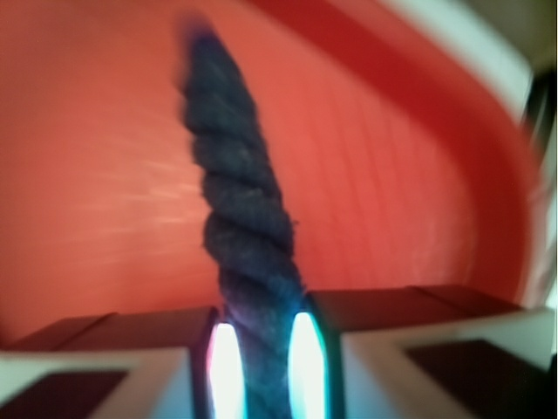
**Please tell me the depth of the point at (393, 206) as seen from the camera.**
9.8 cm

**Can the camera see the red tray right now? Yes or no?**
Yes

